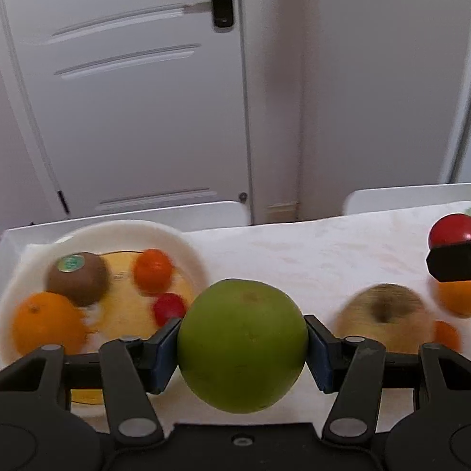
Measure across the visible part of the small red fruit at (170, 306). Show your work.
Real size ≈ 2.7 cm
Edge pixels: (153, 314), (184, 300)
Size in the image = √((184 − 153)² + (314 − 300)²) = 34 px
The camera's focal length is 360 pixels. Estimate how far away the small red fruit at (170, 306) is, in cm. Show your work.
Depth = focal length × real size / size in the image = 360 × 2.7 / 34 = 28.6 cm
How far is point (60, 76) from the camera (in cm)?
96.8
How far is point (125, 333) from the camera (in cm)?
27.5
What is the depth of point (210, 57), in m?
1.003
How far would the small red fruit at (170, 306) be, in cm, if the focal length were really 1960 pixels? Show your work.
Depth = focal length × real size / size in the image = 1960 × 2.7 / 34 = 155.6 cm
